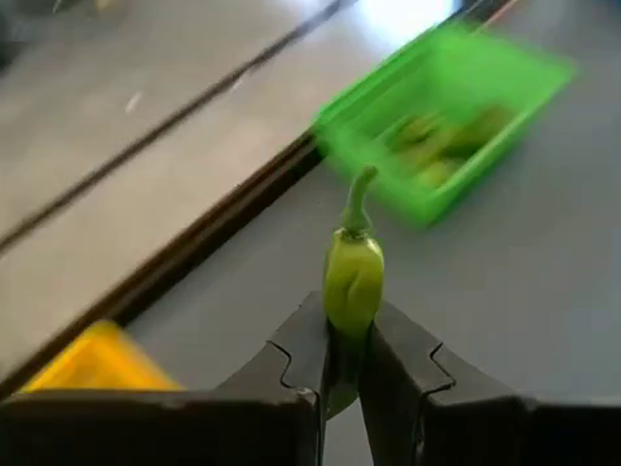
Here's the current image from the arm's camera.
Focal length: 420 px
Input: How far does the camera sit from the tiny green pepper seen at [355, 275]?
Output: 3.3 in
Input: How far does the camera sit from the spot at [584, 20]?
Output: 16.6 in
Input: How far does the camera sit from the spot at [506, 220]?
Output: 11.8 in
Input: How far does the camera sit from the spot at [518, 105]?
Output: 12.9 in
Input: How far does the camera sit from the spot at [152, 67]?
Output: 73.9 in
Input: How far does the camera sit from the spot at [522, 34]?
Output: 16.6 in
